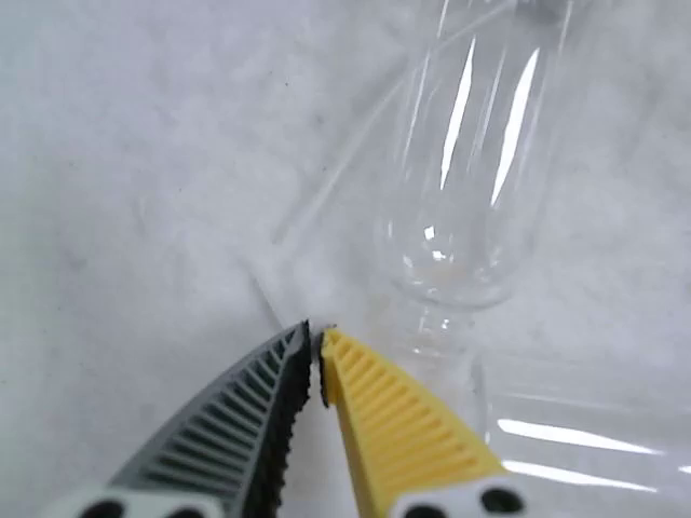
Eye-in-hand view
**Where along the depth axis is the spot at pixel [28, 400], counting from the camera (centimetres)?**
15.5cm

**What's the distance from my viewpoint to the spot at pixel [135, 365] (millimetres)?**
152mm

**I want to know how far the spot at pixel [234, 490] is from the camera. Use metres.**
0.078m

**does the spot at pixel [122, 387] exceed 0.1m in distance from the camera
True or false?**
True

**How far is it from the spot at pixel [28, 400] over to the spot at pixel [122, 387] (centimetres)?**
3.2cm

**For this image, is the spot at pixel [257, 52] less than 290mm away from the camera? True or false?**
True

